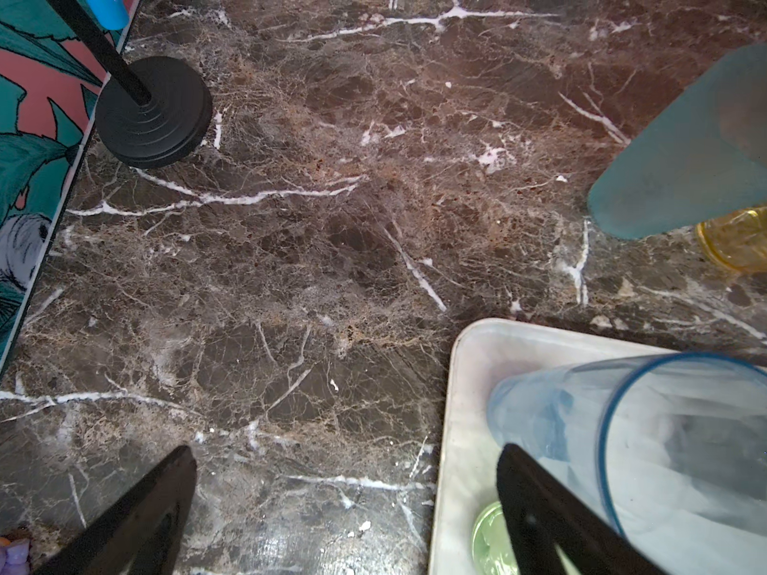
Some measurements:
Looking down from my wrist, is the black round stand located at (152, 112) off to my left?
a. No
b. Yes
b
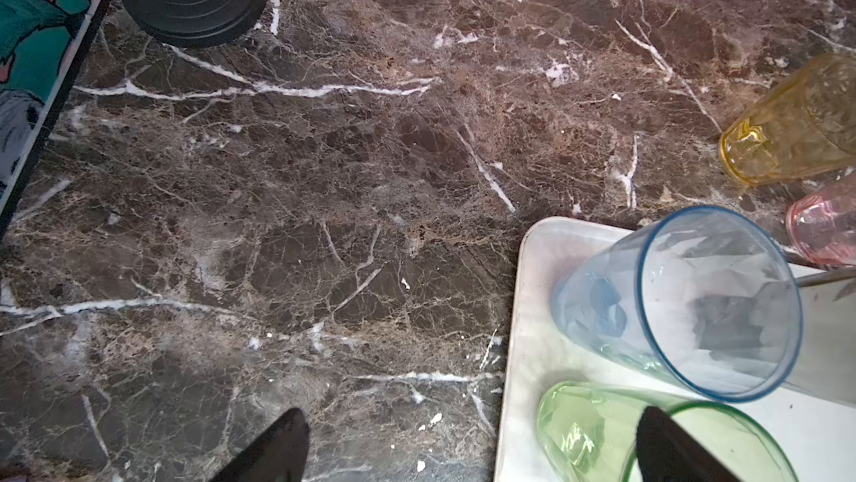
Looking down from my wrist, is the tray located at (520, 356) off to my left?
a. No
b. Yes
a
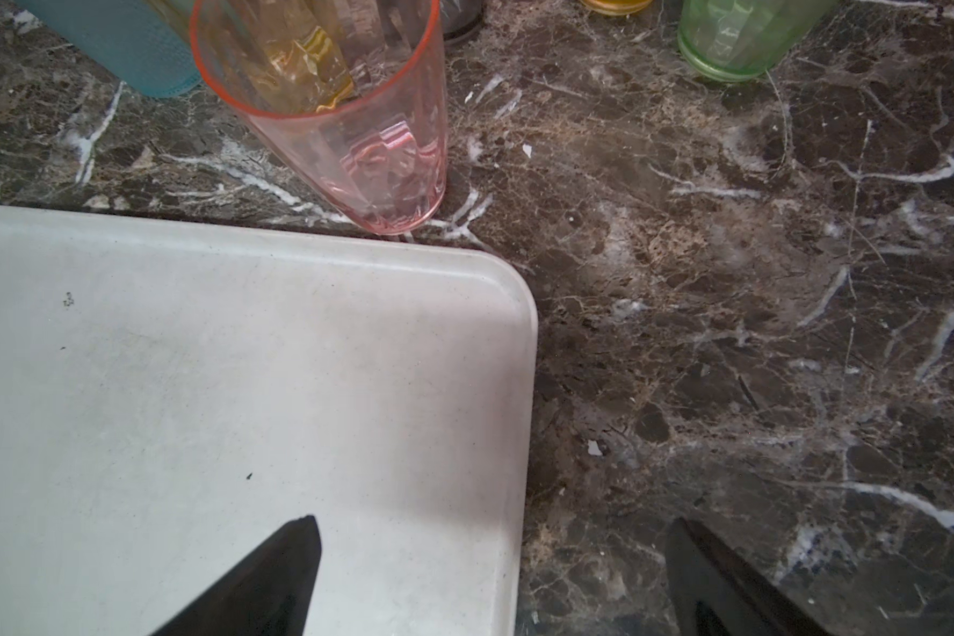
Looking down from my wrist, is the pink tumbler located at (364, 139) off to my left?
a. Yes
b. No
a
